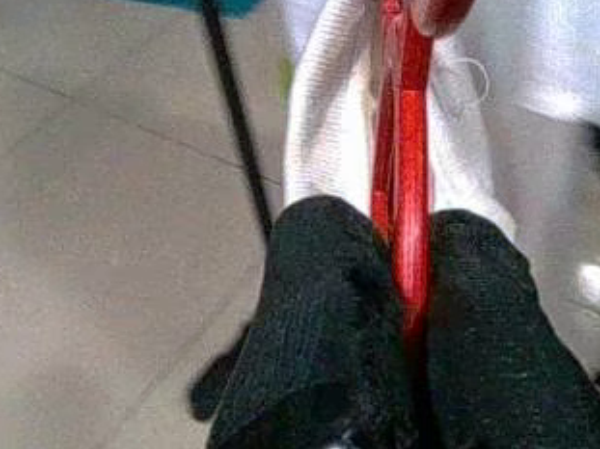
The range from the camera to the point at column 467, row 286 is 7.6 cm.
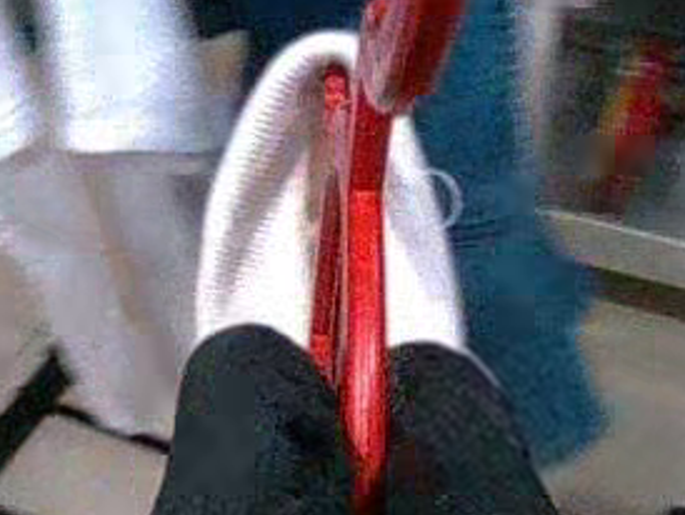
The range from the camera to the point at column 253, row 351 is 8.6 cm.
